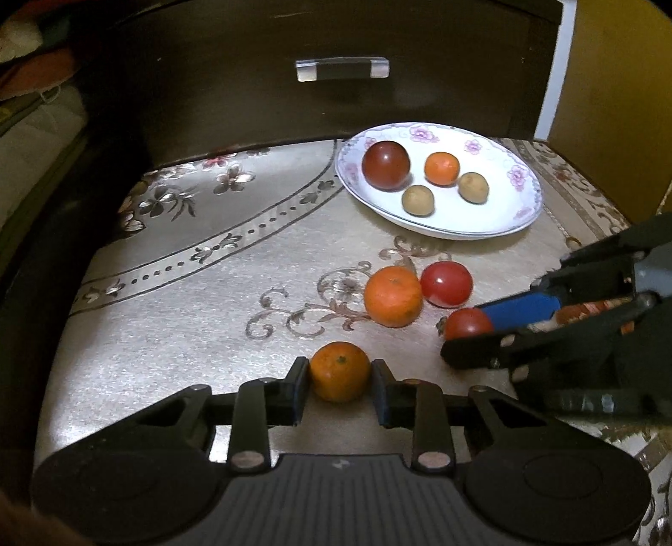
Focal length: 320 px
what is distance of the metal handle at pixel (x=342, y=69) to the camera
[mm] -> 258mm
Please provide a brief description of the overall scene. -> Several small round items, mostly orange, red and tan, rest on a shiny patterned covering and on a plate towards the back. Two black grippers are present, one extending from the bottom edge and the other from the right. A dark panel with a handle stands behind the plate, and folded fabric is visible at the upper left.
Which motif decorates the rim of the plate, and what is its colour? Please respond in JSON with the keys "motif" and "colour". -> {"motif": "flowers", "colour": "pinkish purple"}
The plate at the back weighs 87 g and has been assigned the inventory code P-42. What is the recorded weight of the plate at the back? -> 87 g
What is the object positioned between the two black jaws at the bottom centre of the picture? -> A small orange citrus fruit
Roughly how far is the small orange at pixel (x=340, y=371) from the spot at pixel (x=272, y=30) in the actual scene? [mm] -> 296mm
